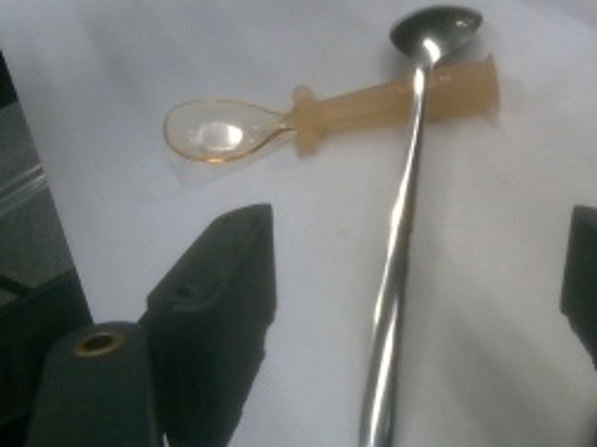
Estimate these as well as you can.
Q1. From this vantage point, how far off is point (472,198)?
A1. 169 mm

Q2. From this vantage point, how far off is the metal spoon at (403,217)?
A2. 172 mm

Q3. From this vantage point, how far off is point (548,15)?
A3. 202 mm

